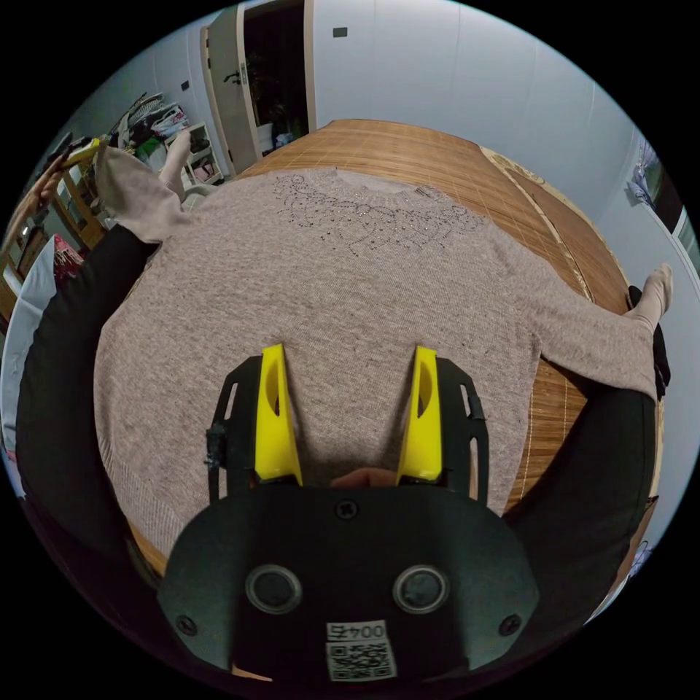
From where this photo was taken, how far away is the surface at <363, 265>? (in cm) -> about 19.4 centimetres
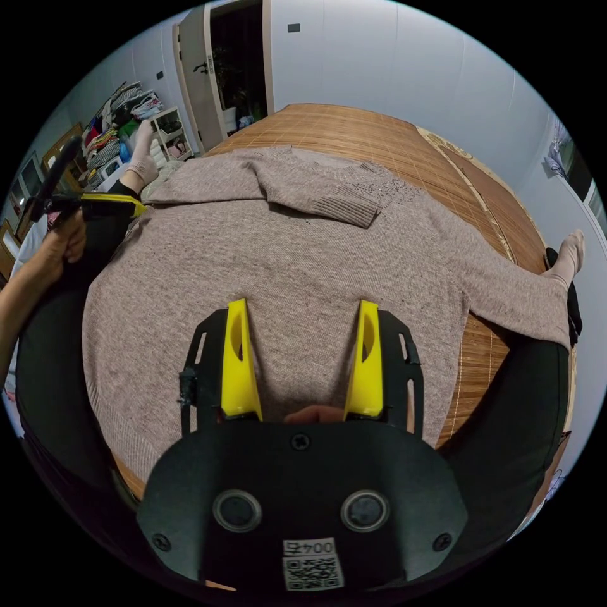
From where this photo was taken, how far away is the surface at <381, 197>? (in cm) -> about 22.2 centimetres
